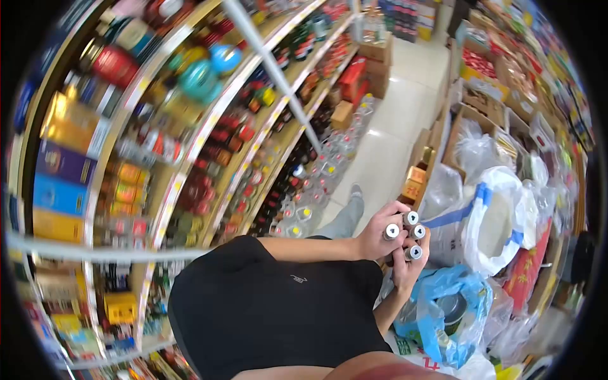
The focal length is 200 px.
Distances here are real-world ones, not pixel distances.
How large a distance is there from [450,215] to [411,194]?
0.428 meters

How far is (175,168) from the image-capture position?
57.5 centimetres

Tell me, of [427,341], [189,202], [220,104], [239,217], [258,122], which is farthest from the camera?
[239,217]

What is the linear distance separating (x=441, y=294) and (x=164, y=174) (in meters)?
0.970

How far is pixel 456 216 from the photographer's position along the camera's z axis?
0.505m

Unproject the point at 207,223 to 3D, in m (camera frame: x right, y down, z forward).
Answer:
(-0.456, 0.138, 0.858)

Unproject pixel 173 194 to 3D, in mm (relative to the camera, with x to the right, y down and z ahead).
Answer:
(-456, -1, 587)

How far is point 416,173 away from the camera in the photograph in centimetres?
104.8

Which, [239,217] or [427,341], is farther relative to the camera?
[239,217]

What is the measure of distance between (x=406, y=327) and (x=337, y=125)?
57.16 inches

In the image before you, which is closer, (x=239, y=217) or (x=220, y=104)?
(x=220, y=104)

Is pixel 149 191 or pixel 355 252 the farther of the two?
pixel 149 191

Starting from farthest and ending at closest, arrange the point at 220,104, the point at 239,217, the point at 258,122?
1. the point at 239,217
2. the point at 258,122
3. the point at 220,104

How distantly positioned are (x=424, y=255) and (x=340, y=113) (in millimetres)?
1366

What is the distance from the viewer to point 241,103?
803 mm

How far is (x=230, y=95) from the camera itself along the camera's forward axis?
23.97 inches

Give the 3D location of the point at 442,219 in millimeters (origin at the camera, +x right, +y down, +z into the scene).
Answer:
(527, 95, 596)

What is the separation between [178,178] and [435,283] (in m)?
0.909

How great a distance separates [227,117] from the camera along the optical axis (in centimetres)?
78.5

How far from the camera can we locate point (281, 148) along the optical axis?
1.163 metres

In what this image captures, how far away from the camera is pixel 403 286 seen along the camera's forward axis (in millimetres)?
347

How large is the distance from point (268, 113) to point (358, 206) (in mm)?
887

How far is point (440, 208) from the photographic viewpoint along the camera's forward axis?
2.139ft
